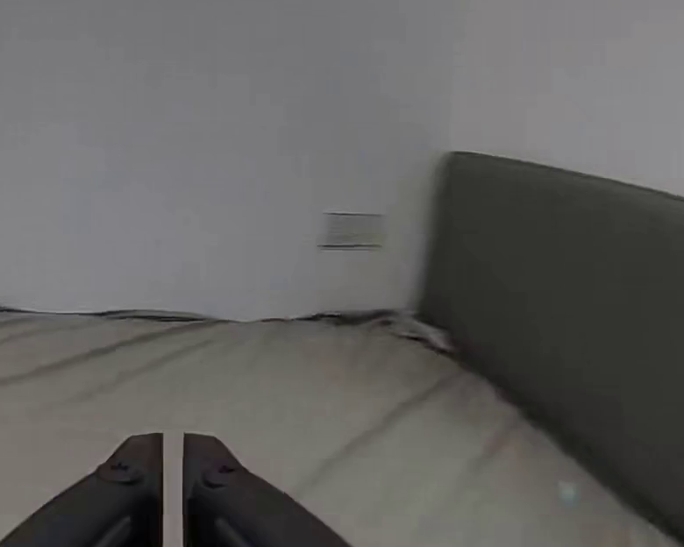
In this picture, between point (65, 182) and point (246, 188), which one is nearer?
point (65, 182)

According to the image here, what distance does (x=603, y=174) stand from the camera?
1.056 meters

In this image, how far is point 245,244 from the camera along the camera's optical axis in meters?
1.283

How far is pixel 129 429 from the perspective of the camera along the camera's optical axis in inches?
30.52

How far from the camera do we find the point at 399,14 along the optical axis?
124.8cm

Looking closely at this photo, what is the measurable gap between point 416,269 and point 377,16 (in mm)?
728

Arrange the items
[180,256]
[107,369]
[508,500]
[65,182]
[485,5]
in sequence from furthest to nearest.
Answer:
[485,5]
[180,256]
[65,182]
[107,369]
[508,500]

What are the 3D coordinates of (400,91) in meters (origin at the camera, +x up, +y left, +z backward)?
(0.484, -0.179, -1.319)

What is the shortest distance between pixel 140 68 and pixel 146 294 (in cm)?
57.9

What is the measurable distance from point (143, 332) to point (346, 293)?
590 mm

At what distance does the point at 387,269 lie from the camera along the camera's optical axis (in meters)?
1.481

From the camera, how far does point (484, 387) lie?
3.801ft

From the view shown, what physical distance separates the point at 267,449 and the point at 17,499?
41.1 centimetres

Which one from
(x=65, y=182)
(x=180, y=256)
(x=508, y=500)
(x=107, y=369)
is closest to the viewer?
(x=508, y=500)

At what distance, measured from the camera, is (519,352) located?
110.7 cm

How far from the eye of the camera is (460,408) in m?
1.055

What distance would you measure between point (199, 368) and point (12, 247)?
56.7 cm

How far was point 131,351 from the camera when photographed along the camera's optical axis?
104.0 centimetres

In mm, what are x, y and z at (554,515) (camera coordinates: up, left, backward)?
(-393, -382, -756)

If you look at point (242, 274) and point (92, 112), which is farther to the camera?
point (242, 274)

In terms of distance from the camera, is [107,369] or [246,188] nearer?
[107,369]

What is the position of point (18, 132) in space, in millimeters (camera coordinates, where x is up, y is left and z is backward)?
(334, 741, -957)

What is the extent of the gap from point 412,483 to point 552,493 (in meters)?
0.266
